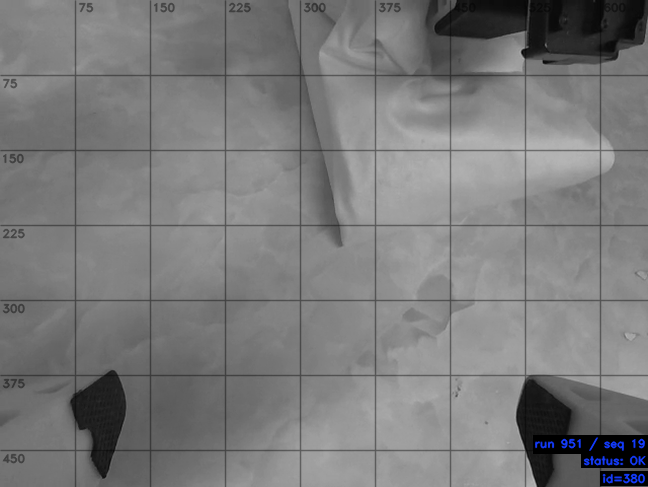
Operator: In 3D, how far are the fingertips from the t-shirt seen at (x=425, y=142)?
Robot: 149 millimetres
